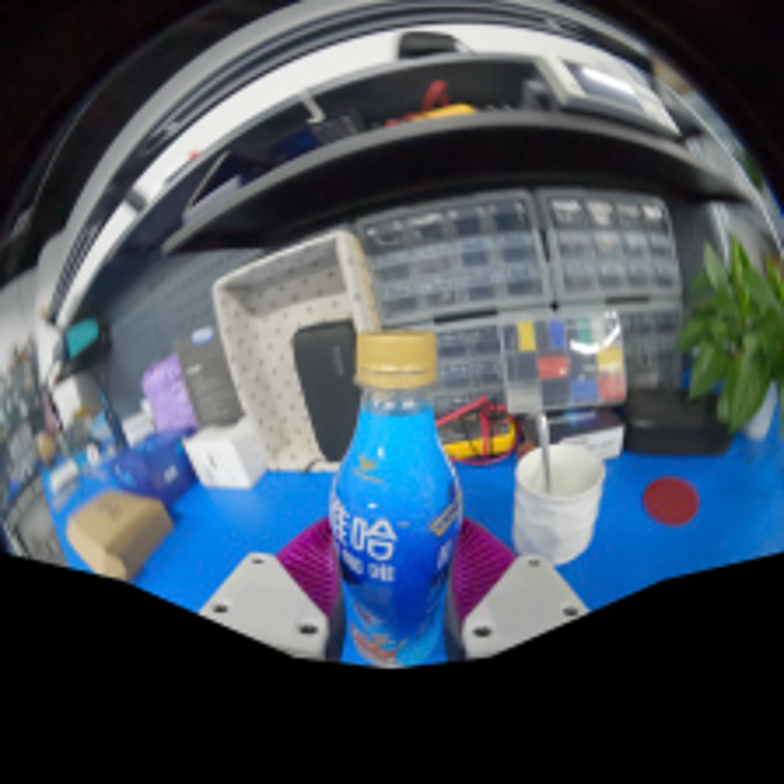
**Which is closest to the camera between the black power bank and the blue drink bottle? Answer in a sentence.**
In this photo, of the black power bank and the blue drink bottle, the one closer to the camera is the blue drink bottle.

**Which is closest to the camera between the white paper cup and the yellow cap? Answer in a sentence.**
In this photo, of the white paper cup and the yellow cap, the one closer to the camera is the yellow cap.

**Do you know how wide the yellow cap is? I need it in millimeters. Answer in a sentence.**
Width-wise, the yellow cap comes in at 25 mm.

